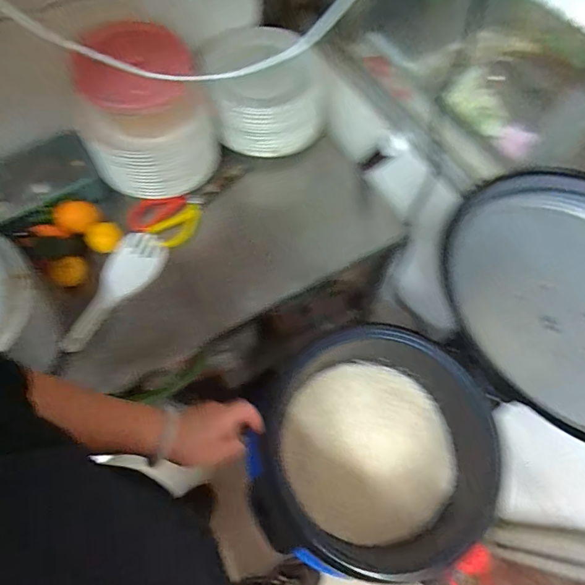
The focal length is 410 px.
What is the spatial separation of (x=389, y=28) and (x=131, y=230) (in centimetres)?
64.4

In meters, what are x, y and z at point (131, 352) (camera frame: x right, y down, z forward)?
(-0.269, 0.100, 0.686)

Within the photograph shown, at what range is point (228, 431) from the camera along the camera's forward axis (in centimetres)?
53.4

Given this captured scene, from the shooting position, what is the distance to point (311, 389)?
79.7cm

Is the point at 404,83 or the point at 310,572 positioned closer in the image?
the point at 404,83

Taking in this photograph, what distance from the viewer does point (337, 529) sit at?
28.66 inches

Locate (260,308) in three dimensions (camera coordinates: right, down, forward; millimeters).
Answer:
(-57, 29, 715)

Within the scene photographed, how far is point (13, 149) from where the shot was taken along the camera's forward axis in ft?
2.47

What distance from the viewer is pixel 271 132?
2.590 ft

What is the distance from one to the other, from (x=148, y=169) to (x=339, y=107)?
0.44 metres

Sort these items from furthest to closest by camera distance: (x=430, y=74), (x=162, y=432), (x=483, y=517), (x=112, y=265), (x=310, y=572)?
(x=310, y=572), (x=430, y=74), (x=112, y=265), (x=483, y=517), (x=162, y=432)

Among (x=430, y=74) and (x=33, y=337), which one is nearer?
(x=33, y=337)

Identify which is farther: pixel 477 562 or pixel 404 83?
pixel 477 562

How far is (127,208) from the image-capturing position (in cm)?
76.3

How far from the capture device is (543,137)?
492mm

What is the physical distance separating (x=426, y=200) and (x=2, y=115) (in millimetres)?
756

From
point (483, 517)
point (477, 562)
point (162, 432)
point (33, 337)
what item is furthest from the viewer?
point (477, 562)

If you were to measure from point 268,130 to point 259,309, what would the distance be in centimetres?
34.8

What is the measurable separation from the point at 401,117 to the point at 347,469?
2.543 ft

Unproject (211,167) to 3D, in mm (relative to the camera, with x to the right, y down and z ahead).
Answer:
(-157, -242, 798)

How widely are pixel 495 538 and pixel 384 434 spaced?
582mm

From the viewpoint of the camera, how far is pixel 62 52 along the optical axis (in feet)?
1.83

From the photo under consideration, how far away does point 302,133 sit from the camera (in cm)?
80.8
